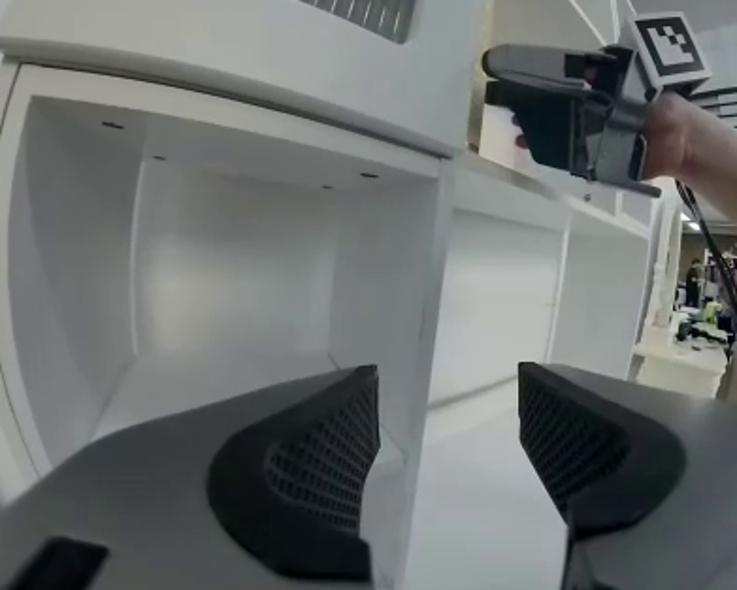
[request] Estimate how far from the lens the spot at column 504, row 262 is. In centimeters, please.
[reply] about 62.4 cm
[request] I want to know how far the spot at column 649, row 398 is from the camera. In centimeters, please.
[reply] about 4.6 cm
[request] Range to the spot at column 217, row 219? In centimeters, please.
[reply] about 36.0 cm
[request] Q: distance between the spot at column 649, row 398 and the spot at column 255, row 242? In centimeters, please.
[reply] about 41.3 cm
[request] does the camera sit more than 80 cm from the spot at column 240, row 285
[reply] no
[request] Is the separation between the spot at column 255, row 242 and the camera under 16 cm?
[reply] no
